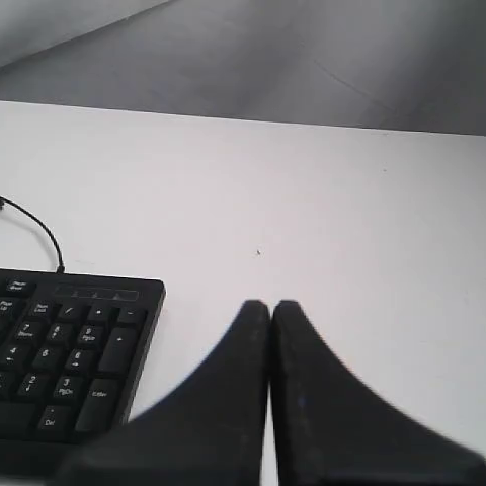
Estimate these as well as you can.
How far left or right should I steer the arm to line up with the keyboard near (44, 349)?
Left by 0.133 m.

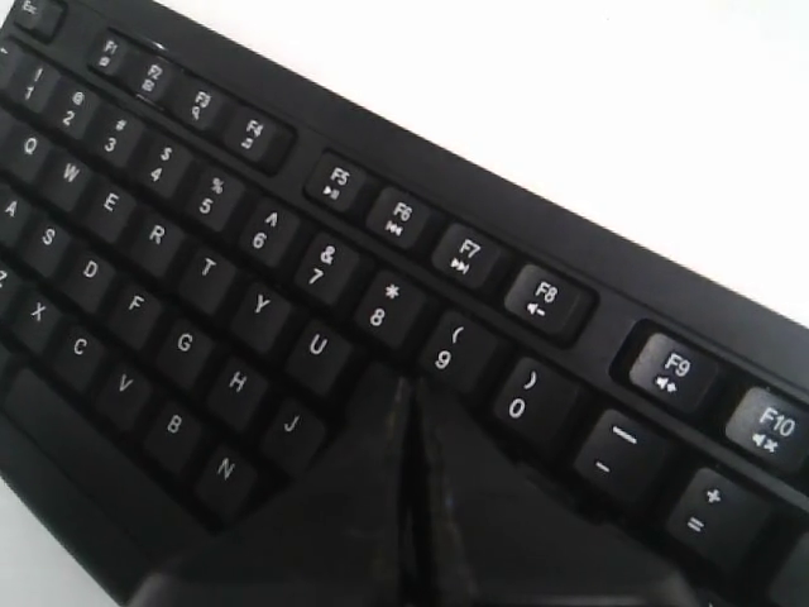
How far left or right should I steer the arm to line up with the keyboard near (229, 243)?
Left by 0.047 m.

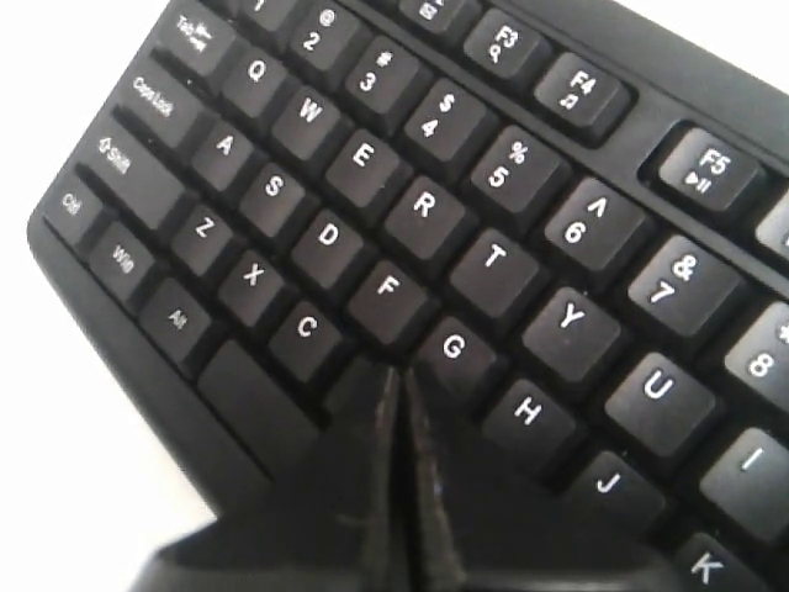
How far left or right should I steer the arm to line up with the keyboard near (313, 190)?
Left by 0.020 m.

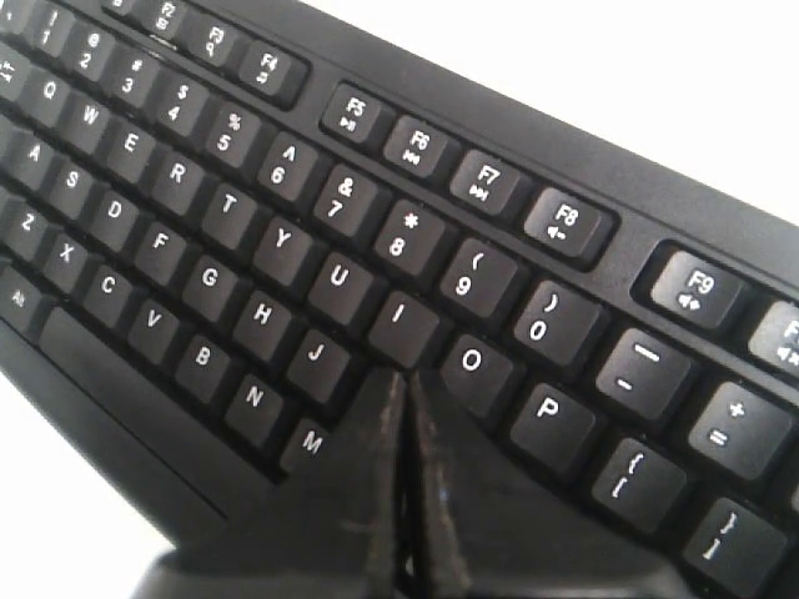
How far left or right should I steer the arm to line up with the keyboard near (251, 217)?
Left by 0.039 m.

